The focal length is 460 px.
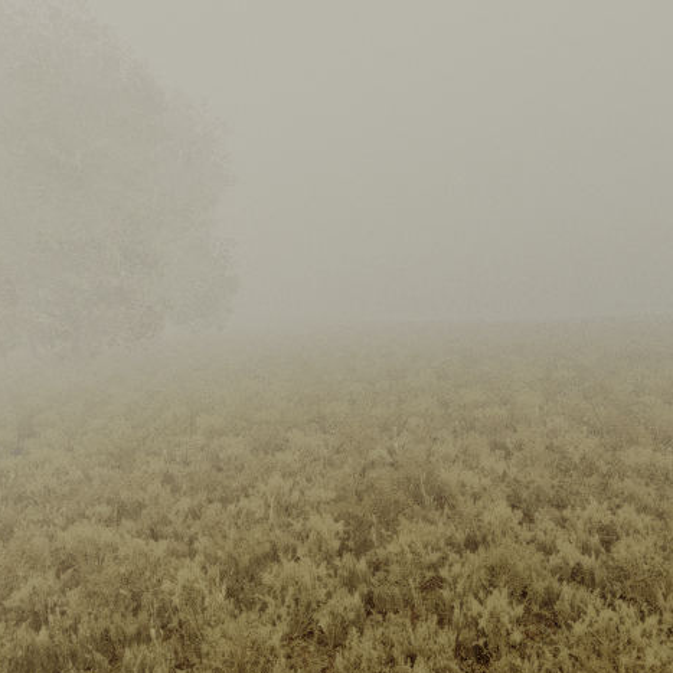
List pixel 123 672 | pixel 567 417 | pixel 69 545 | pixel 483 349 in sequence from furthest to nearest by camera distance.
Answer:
pixel 483 349 > pixel 567 417 > pixel 69 545 > pixel 123 672

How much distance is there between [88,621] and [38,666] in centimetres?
44

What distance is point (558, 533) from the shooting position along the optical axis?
16.9 feet

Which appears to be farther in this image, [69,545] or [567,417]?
[567,417]

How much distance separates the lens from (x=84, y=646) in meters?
3.93

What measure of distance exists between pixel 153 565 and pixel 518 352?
63.3 ft

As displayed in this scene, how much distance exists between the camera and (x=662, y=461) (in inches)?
255

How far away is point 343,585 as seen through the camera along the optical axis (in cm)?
464

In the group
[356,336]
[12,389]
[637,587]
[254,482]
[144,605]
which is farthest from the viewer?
[356,336]

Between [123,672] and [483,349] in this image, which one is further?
[483,349]

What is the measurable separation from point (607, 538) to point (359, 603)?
2.99m

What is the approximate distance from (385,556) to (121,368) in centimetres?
1864

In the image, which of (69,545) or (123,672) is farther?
(69,545)

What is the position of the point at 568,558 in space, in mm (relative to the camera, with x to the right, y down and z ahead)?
(2454, 2350, 4860)

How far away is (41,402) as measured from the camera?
13.0 m

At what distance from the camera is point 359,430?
8690 mm

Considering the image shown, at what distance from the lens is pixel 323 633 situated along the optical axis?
13.9 feet

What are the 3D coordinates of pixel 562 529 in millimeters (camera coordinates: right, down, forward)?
(2634, 2252, 5347)

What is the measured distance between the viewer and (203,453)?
28.3 ft

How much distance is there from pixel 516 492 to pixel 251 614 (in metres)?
4.46

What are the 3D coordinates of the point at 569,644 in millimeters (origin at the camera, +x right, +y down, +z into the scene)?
(1864, 2463, 3670)

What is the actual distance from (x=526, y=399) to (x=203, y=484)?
750 cm
